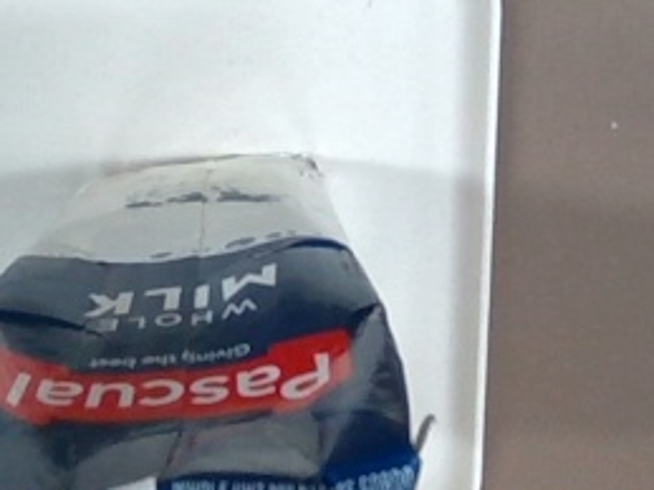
- the tray @ (61, 41) camera range: 29.0 centimetres.
- the carton @ (162, 471) observed depth: 11.7 centimetres.
- the surface at (496, 440) distance from lens: 34.4 centimetres.
